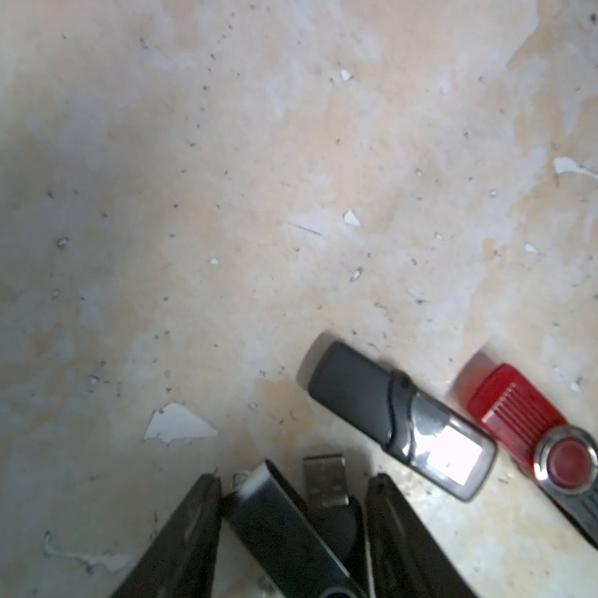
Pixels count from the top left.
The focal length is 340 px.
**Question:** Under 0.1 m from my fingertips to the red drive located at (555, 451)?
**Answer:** yes

